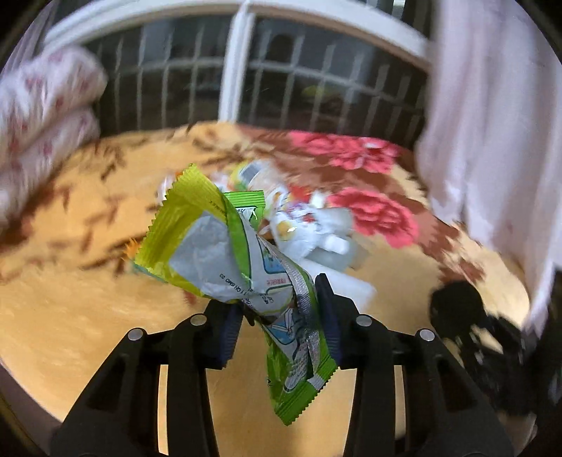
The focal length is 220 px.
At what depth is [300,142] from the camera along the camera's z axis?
586 millimetres

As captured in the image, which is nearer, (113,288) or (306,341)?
(306,341)

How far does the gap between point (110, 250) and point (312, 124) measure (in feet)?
2.384

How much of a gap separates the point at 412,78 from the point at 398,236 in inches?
28.29

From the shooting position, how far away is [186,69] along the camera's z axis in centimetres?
52.3

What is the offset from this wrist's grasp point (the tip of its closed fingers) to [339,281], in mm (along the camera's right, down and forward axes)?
(57, 17, 75)

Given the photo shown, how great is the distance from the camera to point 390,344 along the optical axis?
62 mm

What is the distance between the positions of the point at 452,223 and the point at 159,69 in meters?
1.012

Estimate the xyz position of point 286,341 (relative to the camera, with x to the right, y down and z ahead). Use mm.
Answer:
(2, 54, 95)

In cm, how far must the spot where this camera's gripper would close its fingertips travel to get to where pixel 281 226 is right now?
9.7

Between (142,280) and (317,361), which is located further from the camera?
(142,280)

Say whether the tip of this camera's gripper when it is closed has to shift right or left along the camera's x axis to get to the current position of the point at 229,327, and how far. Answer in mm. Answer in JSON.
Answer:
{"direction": "left", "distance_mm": 21}

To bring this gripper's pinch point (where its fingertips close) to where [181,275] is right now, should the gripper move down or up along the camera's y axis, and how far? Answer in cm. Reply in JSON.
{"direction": "up", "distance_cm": 1.9}

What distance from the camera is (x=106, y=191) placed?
0.281 m

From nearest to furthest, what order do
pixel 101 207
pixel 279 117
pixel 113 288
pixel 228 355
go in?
pixel 228 355
pixel 113 288
pixel 101 207
pixel 279 117

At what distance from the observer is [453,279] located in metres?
0.260

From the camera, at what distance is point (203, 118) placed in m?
0.655

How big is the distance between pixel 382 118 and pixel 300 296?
2.813ft

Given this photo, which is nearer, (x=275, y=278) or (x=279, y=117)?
(x=275, y=278)

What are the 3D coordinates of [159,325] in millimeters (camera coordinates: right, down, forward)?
(-107, 84, 154)

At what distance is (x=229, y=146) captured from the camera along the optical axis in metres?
0.488

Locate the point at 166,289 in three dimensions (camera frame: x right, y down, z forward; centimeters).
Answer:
(-11.6, 6.1, 18.9)

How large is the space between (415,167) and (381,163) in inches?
6.49

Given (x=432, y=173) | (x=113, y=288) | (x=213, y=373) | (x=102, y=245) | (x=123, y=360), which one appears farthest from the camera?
(x=432, y=173)

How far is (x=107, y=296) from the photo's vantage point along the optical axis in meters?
0.158

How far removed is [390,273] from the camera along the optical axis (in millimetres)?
276

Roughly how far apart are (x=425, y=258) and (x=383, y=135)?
2.074 feet
